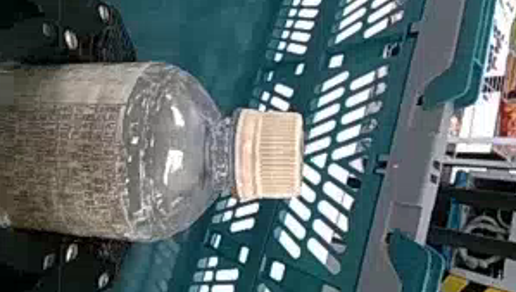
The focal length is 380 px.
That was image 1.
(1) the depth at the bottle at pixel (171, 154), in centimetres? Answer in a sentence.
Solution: As far as I can tell, the bottle at pixel (171, 154) is 13.5 centimeters from the camera.
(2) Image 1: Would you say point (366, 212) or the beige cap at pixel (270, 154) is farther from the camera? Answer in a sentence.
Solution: Of point (366, 212) and the beige cap at pixel (270, 154), the camera is farther from point (366, 212).
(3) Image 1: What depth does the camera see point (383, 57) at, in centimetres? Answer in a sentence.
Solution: The camera's distance to point (383, 57) comes out to 26.3 centimeters.
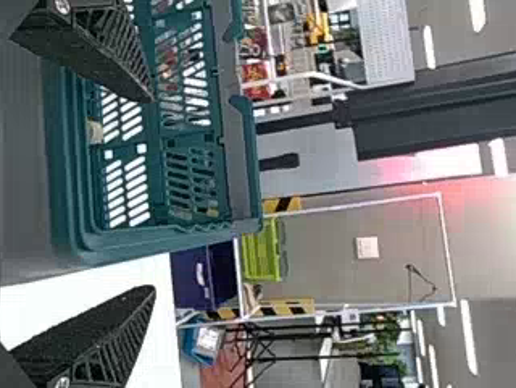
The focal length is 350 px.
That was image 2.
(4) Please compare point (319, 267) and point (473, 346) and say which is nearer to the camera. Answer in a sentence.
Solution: Of point (319, 267) and point (473, 346), the shallower in depth is point (319, 267).
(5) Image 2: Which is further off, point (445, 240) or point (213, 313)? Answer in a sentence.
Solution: Depth comparison of point (445, 240) and point (213, 313): the farther is point (213, 313).
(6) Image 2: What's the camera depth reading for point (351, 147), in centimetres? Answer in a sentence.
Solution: Looking through the camera, point (351, 147) is about 209.5 centimeters away.
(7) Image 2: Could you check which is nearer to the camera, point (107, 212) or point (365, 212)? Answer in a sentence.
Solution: Between point (107, 212) and point (365, 212), the lens is nearest to point (107, 212).
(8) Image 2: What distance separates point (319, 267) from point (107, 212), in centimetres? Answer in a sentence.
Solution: The direct distance between point (319, 267) and point (107, 212) works out to 177.1 centimeters.
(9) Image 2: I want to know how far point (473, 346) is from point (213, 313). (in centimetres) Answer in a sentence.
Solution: distance from point (473, 346) to point (213, 313) is roughly 412.9 centimeters
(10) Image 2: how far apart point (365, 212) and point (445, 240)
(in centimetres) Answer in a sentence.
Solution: distance from point (365, 212) to point (445, 240) is roughly 47.4 centimeters
